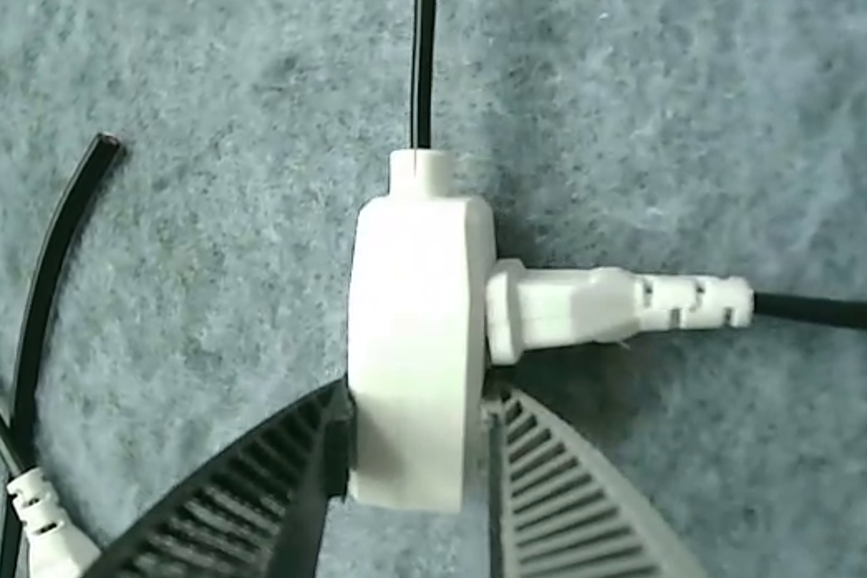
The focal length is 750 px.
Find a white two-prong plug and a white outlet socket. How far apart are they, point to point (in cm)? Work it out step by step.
White two-prong plug: at (592, 308), depth ≈ 10.9 cm
White outlet socket: at (420, 333), depth ≈ 11.3 cm
Difference across the image ≈ 2.5 cm
Depth difference = 11.3 - 10.9 = 0.4 cm
Total distance = sqrt(difference across the image^2 + depth difference^2) = sqrt(2.5^2 + 0.4^2) = 2.5 cm
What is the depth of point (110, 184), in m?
0.16
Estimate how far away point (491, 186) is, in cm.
13.0
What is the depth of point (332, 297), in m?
0.15
